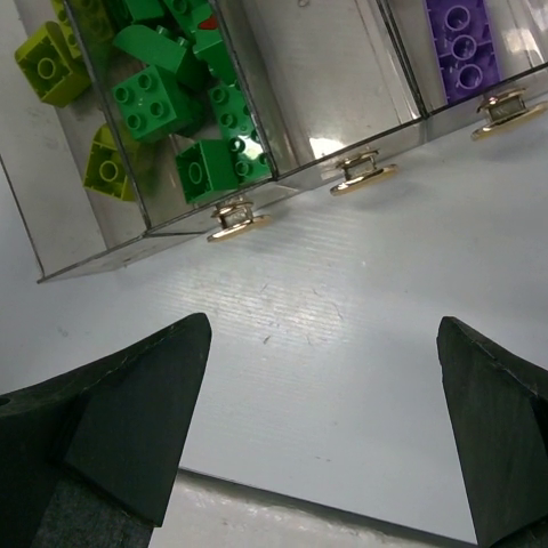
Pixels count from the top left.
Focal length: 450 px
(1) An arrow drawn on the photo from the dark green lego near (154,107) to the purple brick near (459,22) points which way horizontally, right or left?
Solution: Right.
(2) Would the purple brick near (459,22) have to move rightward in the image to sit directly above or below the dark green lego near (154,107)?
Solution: No.
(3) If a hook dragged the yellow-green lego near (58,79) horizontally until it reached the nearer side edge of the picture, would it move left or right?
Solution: Left.
